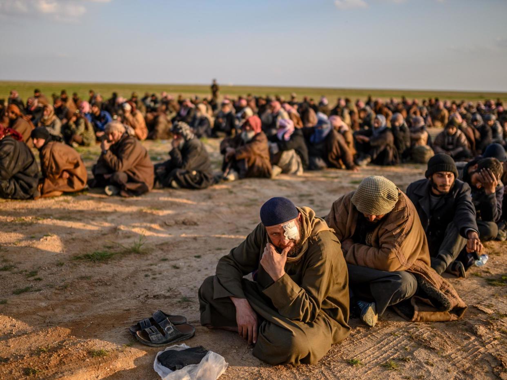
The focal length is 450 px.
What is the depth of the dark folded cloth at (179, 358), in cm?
298.8
